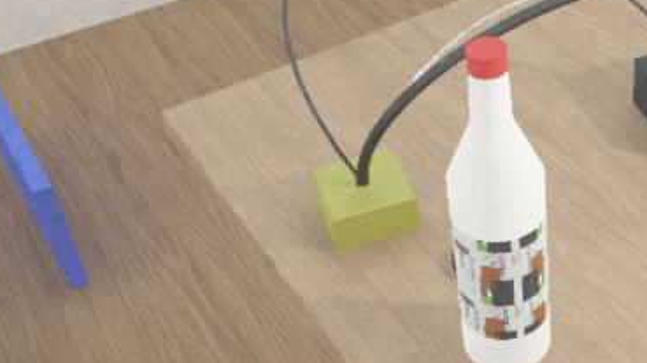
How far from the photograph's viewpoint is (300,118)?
1.32 m

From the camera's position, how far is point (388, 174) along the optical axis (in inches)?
45.21

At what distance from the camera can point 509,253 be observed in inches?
35.33

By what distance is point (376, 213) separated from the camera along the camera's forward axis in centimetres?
111.5

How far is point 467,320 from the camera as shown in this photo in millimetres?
970

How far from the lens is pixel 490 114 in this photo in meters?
0.84

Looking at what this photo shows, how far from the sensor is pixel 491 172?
86.1 cm

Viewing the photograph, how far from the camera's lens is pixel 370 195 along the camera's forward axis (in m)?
1.13

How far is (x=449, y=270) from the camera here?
3.577 feet
